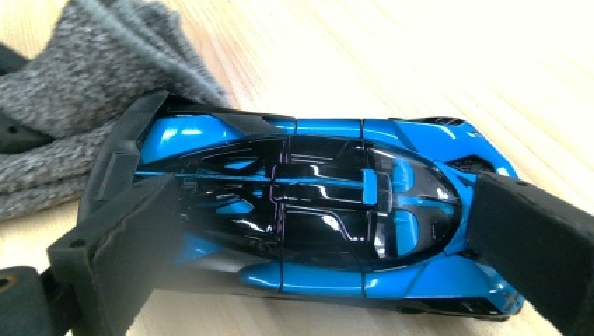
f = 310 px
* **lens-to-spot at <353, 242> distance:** 3.5 inches
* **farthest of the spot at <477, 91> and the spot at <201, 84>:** the spot at <477, 91>
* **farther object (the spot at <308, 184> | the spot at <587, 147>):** the spot at <587, 147>
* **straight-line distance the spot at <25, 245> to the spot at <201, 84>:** 3.8 inches
